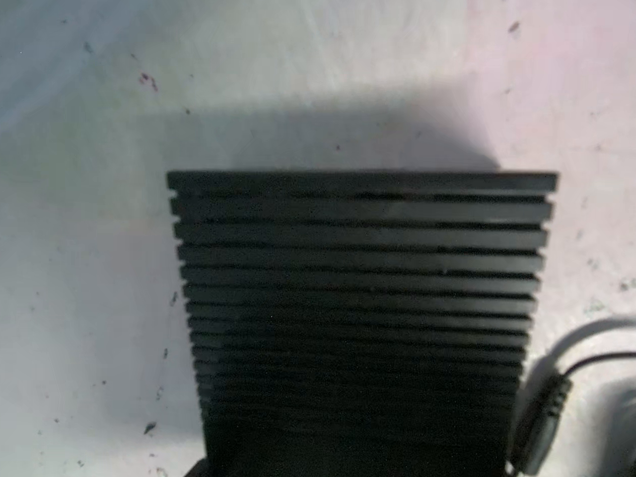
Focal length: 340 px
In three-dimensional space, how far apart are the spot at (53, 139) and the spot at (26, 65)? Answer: Around 1.7 cm.
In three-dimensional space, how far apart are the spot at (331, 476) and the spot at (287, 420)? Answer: Around 1.6 cm.
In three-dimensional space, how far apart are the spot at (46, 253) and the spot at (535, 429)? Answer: Around 14.4 cm.
